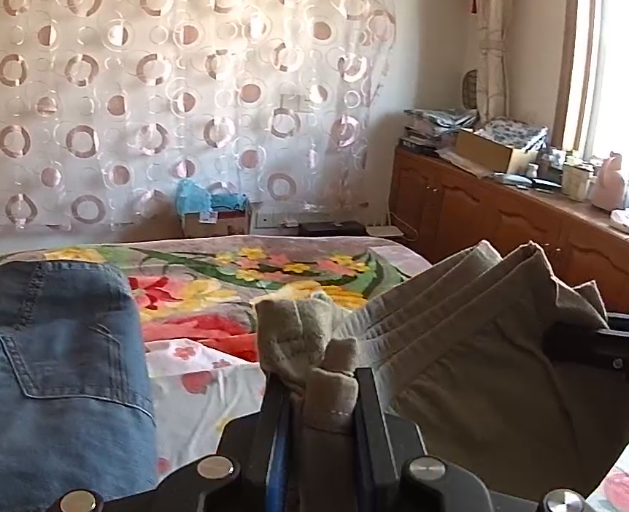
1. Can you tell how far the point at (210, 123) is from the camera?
~200.1 cm
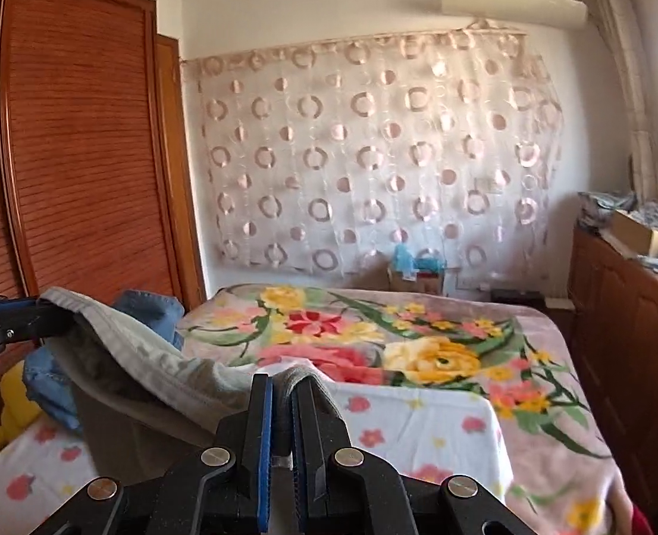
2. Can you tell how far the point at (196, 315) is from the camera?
~151.5 cm
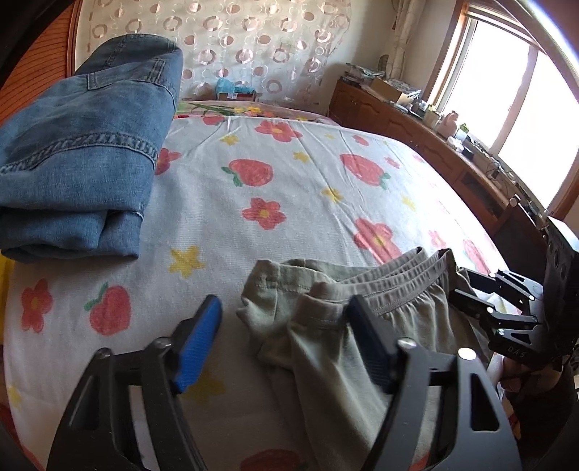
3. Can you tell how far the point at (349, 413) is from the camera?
~7.8 cm
